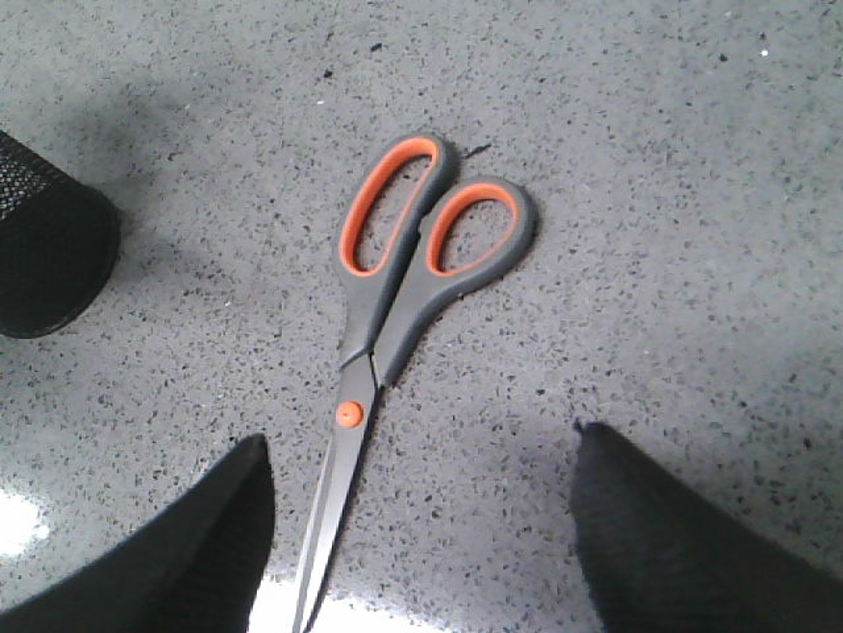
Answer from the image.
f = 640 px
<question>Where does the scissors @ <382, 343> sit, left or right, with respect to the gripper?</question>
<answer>left</answer>
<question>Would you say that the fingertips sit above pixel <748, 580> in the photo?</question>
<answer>yes</answer>
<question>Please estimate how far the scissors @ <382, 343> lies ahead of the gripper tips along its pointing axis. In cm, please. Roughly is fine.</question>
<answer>approx. 13 cm</answer>
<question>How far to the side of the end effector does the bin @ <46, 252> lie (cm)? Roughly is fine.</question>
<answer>left: 17 cm</answer>
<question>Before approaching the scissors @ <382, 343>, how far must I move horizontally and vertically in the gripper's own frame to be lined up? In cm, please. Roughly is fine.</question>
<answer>left: 2 cm; down: 3 cm</answer>
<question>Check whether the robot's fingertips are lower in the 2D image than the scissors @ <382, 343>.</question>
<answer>yes</answer>
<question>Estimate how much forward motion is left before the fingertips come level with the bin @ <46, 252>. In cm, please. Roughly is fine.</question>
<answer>approx. 19 cm</answer>
